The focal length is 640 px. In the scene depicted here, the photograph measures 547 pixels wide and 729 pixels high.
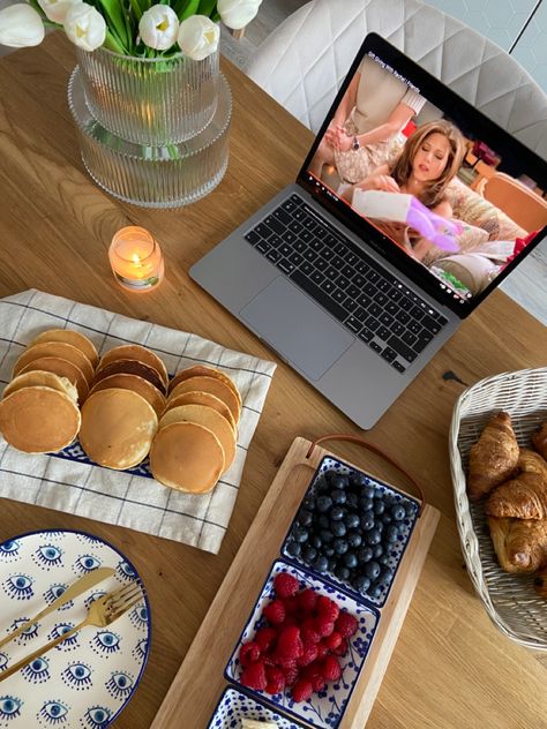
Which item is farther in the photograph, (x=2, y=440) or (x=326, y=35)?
(x=326, y=35)

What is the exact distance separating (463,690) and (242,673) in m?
0.31

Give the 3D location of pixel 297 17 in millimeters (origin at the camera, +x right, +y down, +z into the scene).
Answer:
(49, -717, 1318)

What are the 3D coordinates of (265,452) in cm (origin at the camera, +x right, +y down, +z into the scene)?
(-1, 13, 97)

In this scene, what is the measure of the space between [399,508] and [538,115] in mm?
858

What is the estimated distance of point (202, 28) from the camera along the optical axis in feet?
2.56

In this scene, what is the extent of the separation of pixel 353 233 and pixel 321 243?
61 millimetres

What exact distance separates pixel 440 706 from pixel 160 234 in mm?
839

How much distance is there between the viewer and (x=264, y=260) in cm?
108

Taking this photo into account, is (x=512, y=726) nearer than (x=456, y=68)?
Yes

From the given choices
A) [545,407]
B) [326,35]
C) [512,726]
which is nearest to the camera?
[512,726]

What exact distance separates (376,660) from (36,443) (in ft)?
1.80

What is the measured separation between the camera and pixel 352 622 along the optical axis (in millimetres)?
854

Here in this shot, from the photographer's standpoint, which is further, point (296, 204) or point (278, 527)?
point (296, 204)

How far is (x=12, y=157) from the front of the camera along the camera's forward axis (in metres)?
1.12

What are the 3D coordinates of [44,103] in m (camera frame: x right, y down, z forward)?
(-0.42, -0.48, 1.17)

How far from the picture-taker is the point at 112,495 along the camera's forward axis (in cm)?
90

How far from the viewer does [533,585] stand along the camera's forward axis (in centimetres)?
92

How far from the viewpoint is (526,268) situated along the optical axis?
7.07 ft

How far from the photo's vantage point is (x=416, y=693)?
0.86 meters

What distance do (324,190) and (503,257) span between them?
32 centimetres

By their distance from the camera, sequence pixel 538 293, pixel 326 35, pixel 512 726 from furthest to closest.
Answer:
pixel 538 293
pixel 326 35
pixel 512 726

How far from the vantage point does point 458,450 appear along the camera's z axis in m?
0.97
